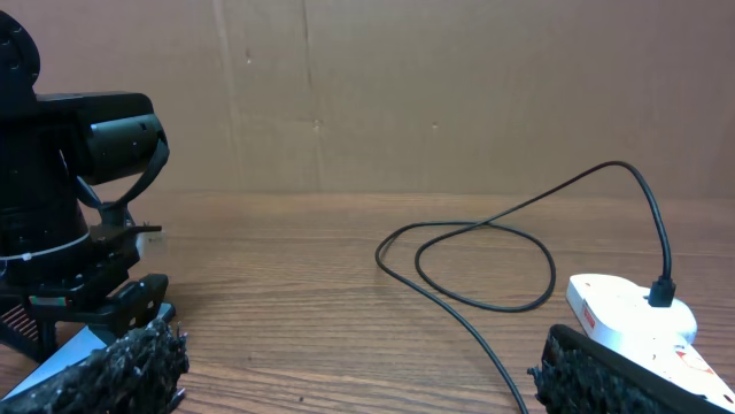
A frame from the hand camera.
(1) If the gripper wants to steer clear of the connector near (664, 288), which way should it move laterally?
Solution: left
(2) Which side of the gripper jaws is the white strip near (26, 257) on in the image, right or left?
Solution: left
